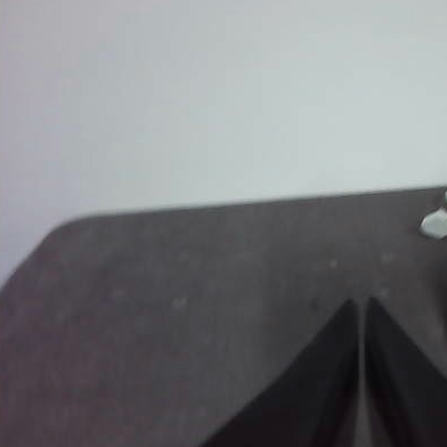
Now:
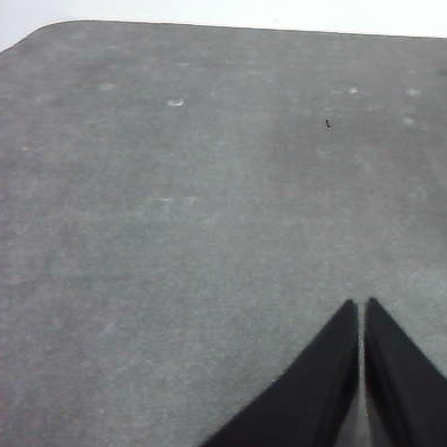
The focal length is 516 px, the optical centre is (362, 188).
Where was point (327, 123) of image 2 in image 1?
[313, 305]
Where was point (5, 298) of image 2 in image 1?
out of view
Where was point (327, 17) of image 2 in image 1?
[305, 185]
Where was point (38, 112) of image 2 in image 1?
[60, 331]
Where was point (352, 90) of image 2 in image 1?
[333, 263]
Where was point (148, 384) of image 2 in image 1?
out of view
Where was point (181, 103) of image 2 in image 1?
[184, 302]
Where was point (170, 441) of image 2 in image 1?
out of view
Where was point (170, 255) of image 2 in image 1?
out of view
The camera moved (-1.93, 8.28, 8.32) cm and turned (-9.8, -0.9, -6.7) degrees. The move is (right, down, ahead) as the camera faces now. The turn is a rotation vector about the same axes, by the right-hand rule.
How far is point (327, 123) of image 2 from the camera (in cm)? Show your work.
In image 1: (313, 305)
Lens distortion: small
With the camera's turn undone = (313, 305) rotated by (9.8, 0.9, 6.7) degrees = (314, 209)
Shift in y = 209 - 123 = 86 px
Pixels from centre = 209 - 188 = 21 px
Depth = (focal length × move down - pixels from centre × move ahead) / shift = (516 × 8.28 - 21 × 8.32) / 86 = (4272.48 - 174.72) / 86 = 4097.76 / 86 = 47.6 cm
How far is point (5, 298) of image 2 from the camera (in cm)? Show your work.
In image 1: out of view, so can't triangulate
Estimated depth ≈ 27.5 cm
